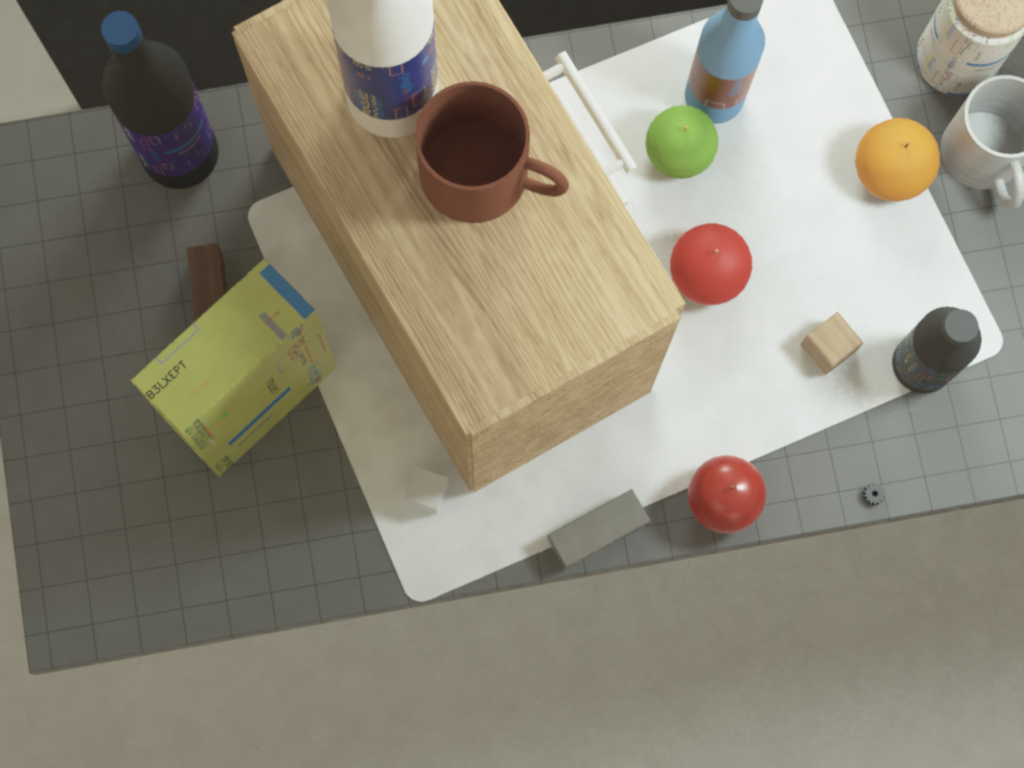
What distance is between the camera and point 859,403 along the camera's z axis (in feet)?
5.738

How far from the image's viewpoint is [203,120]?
1.701 metres

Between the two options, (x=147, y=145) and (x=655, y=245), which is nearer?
(x=147, y=145)

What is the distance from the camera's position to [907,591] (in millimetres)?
2515

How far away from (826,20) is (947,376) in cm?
39.7

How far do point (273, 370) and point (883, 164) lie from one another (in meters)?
0.608

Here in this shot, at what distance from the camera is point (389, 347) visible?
5.637 feet

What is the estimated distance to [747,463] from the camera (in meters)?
1.683

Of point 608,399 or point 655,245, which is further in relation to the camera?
point 655,245

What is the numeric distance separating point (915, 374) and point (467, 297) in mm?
475

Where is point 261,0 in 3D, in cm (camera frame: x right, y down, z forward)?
(-32.6, -49.8, 238.4)

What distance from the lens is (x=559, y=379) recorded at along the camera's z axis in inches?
57.38

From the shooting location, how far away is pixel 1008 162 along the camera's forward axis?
1.721 metres

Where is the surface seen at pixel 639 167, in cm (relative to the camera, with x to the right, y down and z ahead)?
(12.5, -21.2, 179.7)

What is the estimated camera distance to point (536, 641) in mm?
2494

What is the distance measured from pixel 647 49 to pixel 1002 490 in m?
0.551
